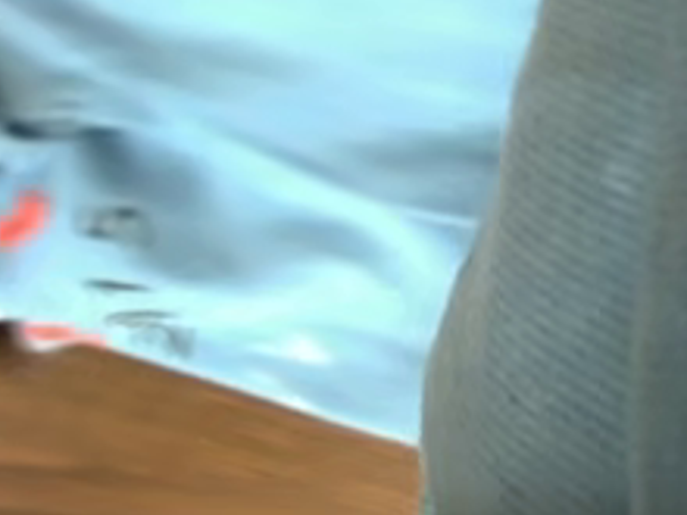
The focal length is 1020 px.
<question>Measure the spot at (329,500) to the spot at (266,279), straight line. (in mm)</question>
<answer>76 mm</answer>
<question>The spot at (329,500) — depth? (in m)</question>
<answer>0.294 m</answer>
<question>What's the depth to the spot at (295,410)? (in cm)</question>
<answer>28.7 cm</answer>
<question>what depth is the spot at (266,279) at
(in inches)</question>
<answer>10.0 in</answer>
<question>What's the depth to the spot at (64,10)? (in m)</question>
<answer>0.246 m</answer>
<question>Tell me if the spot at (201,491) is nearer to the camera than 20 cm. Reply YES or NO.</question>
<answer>NO</answer>
